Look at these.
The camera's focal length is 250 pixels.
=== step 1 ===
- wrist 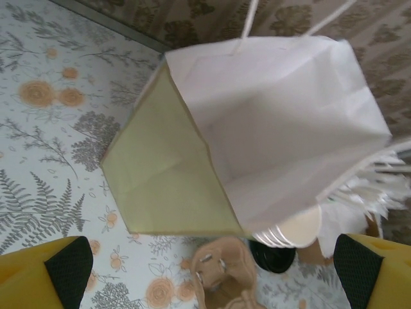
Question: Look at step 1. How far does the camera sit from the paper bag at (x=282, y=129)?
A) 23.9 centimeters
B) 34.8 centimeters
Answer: B

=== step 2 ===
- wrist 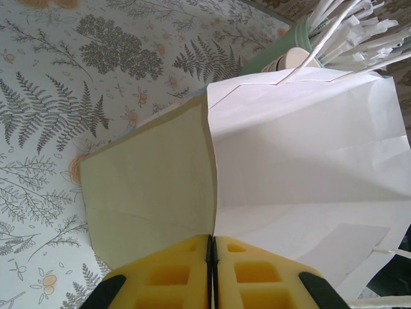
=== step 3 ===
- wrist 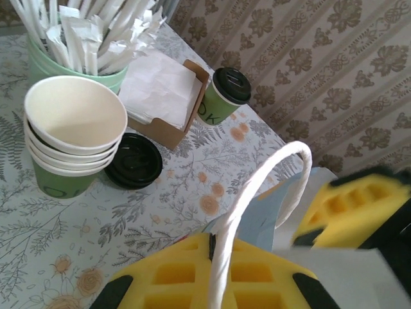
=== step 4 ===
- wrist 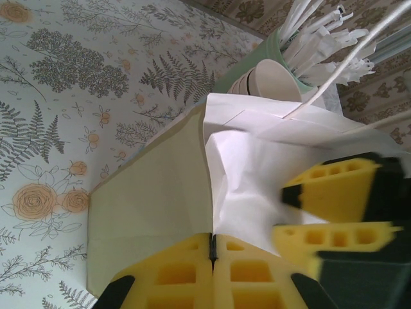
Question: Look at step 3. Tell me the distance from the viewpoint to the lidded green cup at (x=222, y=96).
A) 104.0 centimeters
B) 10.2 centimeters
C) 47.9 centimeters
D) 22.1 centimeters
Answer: C

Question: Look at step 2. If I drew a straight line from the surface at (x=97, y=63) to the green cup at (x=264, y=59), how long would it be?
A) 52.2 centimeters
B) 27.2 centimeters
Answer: B

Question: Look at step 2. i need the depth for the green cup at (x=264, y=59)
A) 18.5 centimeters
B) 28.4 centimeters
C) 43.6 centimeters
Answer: C

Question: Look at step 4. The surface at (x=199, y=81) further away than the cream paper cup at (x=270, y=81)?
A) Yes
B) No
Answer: A

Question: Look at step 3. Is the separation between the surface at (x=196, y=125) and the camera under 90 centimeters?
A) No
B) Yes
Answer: B

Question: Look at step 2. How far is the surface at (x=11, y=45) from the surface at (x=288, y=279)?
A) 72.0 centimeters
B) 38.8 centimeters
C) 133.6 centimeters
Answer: B

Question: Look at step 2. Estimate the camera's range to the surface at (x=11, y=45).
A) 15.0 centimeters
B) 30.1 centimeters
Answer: B

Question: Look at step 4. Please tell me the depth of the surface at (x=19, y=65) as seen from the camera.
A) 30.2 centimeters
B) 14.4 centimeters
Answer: A

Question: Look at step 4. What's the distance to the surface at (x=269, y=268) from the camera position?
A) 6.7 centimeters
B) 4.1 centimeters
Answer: A

